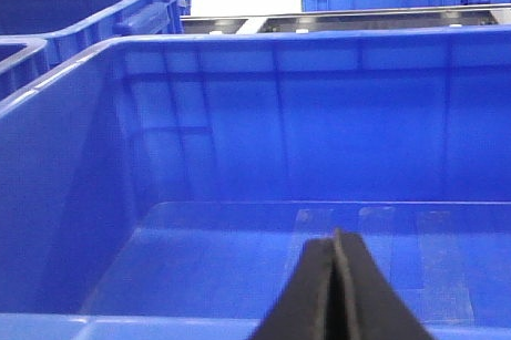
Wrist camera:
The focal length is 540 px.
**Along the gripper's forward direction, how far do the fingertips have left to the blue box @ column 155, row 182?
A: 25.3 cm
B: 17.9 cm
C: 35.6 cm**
C

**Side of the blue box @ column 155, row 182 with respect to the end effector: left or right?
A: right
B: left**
B

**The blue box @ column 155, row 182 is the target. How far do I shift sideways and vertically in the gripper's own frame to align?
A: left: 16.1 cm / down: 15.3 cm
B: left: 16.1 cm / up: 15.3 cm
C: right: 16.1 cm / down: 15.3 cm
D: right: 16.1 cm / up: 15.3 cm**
A

